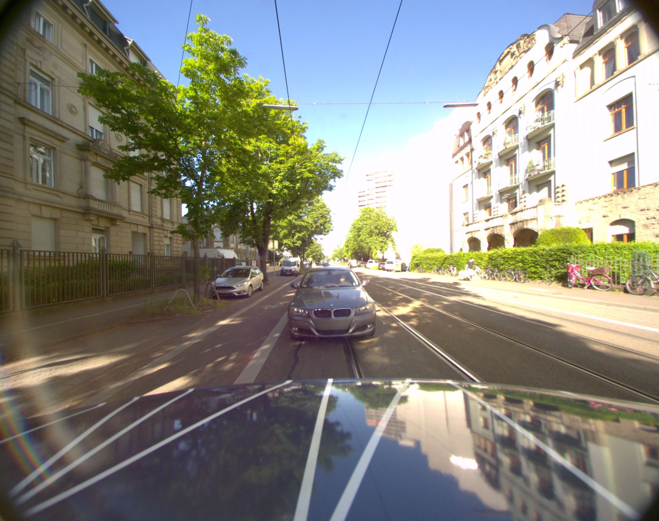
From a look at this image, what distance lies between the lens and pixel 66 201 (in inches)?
515

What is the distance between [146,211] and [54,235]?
22.4 feet

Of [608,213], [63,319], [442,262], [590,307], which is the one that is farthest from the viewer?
[442,262]

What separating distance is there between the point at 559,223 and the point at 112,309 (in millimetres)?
25607

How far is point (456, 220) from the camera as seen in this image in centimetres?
3069

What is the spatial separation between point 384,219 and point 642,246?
3414 cm

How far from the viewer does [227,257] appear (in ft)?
78.7

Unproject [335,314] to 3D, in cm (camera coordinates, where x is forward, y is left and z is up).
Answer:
(411, -9, -91)

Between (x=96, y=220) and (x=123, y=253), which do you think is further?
(x=123, y=253)

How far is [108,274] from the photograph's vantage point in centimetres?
923

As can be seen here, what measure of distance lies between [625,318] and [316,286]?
8463 millimetres

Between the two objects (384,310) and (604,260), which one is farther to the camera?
(604,260)

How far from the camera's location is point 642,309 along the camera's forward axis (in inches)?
269

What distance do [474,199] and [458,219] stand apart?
3.73m

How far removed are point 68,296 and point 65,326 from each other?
2.68m

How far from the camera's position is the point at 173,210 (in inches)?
871

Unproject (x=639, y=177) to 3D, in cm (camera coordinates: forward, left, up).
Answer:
(1277, -1703, 468)

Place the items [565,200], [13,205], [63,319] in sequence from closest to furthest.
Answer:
[63,319] < [13,205] < [565,200]

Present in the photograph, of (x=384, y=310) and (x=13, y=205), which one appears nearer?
(x=384, y=310)

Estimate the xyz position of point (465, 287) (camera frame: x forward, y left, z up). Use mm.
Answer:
(13891, -8057, -1458)

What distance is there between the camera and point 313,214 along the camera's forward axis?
41.4 m

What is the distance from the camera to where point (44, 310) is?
7081 millimetres

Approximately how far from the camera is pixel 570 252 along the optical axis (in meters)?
10.8
